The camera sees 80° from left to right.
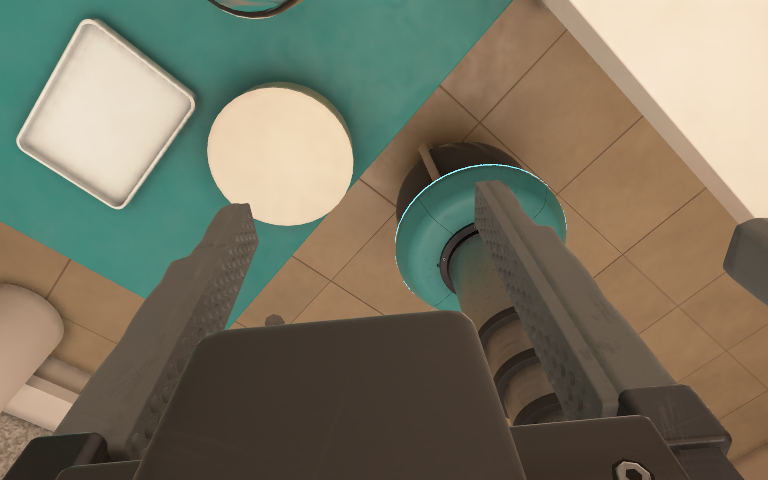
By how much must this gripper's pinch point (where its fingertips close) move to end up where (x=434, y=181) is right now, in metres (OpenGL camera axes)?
(0.107, 0.105, -0.732)

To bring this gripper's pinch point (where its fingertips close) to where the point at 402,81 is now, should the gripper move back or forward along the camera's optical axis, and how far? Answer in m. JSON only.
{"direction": "forward", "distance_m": 0.230}

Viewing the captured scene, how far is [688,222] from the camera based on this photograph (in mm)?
1361

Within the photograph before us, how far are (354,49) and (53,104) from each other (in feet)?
0.865

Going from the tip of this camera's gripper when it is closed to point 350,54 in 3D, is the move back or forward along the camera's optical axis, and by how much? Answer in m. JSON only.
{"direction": "forward", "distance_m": 0.217}

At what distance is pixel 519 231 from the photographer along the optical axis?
0.420 feet

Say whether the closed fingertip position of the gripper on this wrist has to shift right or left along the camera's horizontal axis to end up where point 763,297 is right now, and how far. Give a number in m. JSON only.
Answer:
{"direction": "right", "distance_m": 0.106}

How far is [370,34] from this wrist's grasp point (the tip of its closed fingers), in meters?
0.265

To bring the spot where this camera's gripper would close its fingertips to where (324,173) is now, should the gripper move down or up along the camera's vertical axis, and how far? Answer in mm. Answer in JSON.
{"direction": "up", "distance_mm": 48}

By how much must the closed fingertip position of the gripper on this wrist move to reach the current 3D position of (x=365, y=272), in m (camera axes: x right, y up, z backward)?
(-0.050, -0.110, -1.235)

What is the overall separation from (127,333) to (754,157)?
0.443 metres

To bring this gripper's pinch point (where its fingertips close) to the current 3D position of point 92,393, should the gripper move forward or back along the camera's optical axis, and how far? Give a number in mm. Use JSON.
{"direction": "back", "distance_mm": 81}

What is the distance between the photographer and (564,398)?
9.5cm

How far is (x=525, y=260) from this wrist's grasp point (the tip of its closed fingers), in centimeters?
6.9

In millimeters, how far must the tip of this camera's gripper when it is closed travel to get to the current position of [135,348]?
91

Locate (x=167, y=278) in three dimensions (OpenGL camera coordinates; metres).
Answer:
(-0.058, -0.010, -0.122)

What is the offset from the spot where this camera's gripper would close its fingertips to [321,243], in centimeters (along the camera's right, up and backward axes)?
(-17.7, -2.0, -117.8)

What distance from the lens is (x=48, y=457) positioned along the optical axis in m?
0.072

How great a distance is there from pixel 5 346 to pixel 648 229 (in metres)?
1.849

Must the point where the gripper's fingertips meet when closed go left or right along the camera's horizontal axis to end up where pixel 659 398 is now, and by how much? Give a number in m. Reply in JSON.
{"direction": "right", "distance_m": 0.052}
